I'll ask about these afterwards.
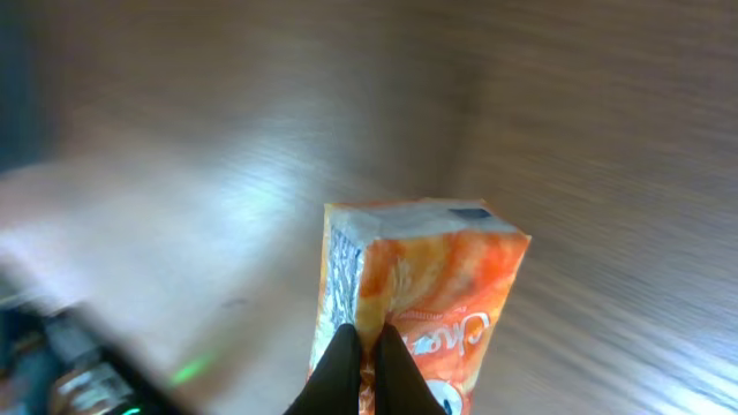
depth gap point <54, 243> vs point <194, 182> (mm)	251
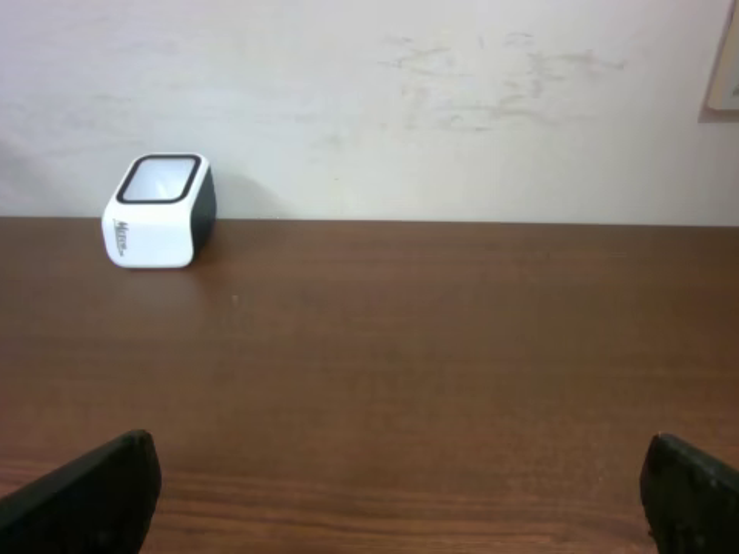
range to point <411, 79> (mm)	548
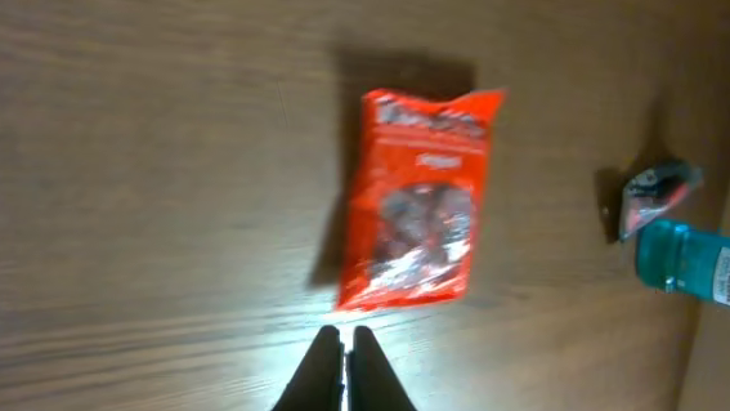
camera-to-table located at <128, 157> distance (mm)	206
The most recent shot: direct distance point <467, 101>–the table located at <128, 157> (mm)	214
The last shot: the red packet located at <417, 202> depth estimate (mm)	284
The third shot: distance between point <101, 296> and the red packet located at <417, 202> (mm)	195
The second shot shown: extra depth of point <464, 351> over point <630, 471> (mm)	107
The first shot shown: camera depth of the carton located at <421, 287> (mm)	96
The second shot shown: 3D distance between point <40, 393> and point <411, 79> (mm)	451
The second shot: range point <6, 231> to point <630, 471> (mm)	712
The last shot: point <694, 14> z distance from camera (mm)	454
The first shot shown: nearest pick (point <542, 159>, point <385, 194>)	point <542, 159>
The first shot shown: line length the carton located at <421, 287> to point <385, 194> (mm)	94
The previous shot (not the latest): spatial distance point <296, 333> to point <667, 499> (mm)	361
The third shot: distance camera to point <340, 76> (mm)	258
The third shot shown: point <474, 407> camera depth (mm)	390
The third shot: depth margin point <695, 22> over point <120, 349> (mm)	235
